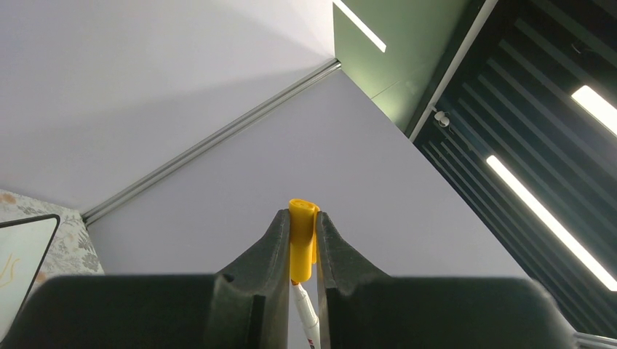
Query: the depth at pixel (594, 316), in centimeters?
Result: The depth is 252 centimeters.
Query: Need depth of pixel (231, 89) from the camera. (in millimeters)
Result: I'd estimate 886 millimeters.
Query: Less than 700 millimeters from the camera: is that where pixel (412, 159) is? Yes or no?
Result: no
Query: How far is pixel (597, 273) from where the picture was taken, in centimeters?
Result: About 225 centimeters from the camera.
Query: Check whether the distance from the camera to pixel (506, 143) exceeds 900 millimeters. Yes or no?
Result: yes
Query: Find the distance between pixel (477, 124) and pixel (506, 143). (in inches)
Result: Looks like 10 inches.
